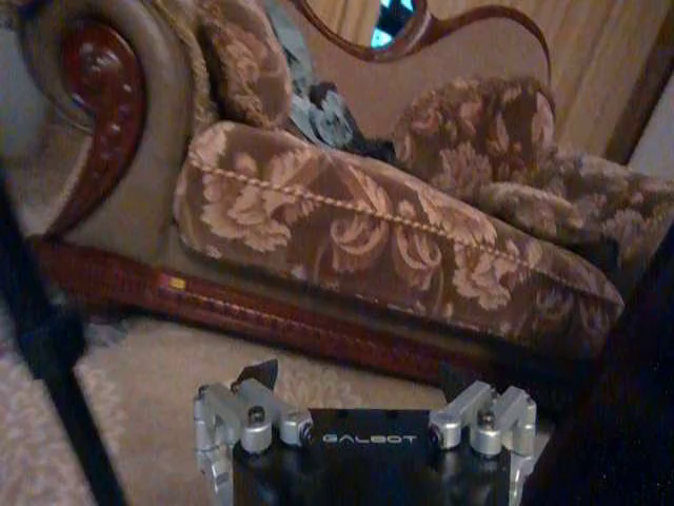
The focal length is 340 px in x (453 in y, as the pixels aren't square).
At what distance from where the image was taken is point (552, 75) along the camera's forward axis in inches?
96.66

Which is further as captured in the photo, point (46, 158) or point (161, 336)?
point (46, 158)

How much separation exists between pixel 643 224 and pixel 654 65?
7.189 feet

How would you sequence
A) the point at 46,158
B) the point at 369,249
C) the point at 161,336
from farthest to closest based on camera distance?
1. the point at 46,158
2. the point at 161,336
3. the point at 369,249

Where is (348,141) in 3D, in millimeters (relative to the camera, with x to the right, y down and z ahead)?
(26, -340, 1346)

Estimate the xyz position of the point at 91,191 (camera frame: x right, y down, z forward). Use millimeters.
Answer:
(-531, -105, 723)

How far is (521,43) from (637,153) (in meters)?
1.43

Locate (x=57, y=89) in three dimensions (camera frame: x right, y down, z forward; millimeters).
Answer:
(-542, -241, 650)

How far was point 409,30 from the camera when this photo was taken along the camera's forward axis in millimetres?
1637

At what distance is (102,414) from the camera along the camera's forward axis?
0.69 meters

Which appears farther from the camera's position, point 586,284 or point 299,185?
point 586,284

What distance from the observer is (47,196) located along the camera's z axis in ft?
3.69

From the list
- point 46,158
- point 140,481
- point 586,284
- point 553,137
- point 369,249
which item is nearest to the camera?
point 140,481

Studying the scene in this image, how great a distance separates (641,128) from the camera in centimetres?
265.1

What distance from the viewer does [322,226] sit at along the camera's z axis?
0.78 meters

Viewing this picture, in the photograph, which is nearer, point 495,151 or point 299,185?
point 299,185

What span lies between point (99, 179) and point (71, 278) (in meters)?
0.19

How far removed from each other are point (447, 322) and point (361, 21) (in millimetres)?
1651

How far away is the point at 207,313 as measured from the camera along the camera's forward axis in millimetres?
873

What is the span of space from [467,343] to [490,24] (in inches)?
50.52

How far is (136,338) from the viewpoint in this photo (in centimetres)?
86.7

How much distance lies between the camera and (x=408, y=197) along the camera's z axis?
2.800ft

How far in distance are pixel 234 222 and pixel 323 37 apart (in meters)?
1.04
